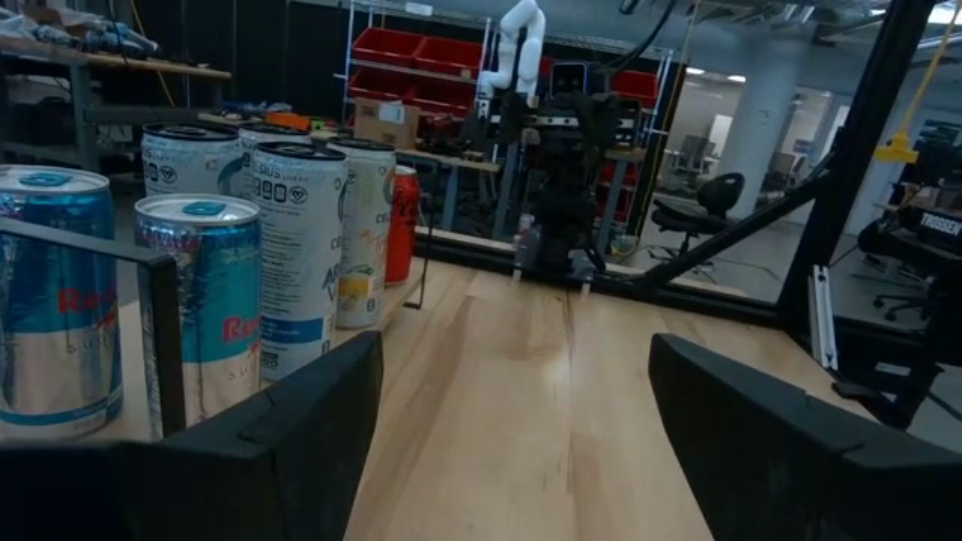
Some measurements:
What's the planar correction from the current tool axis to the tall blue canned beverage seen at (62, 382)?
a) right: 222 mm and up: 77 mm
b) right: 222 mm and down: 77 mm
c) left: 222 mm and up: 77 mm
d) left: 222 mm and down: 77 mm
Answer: d)
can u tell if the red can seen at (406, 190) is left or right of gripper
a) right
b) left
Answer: b)
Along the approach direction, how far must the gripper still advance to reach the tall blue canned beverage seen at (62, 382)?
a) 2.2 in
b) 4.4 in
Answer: b)
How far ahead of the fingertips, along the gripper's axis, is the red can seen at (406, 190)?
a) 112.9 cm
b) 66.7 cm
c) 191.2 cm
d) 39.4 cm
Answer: d)
